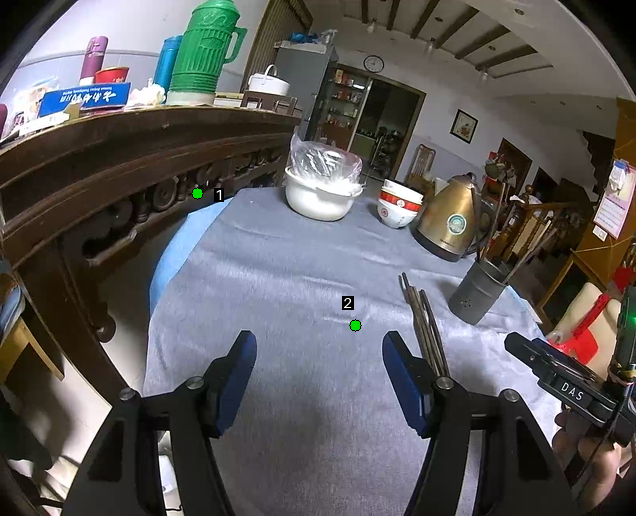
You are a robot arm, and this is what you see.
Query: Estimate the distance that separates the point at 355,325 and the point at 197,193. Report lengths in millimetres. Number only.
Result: 396
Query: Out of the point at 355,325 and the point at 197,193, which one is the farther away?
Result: point at 197,193
